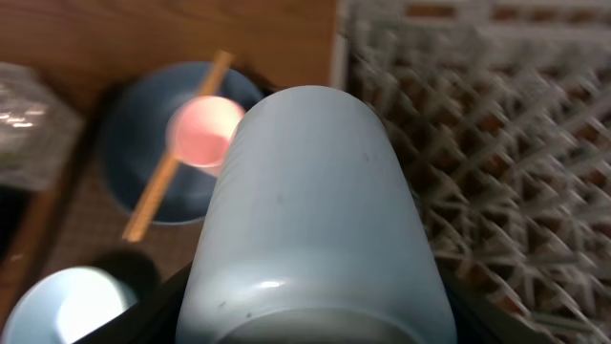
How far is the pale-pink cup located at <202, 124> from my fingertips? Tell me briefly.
26.6 cm in a straight line.
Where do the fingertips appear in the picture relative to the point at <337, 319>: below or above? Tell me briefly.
The fingertips appear above the point at <337, 319> in the picture.
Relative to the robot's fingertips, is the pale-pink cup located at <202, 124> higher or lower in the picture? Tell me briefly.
The pale-pink cup located at <202, 124> is higher in the picture.
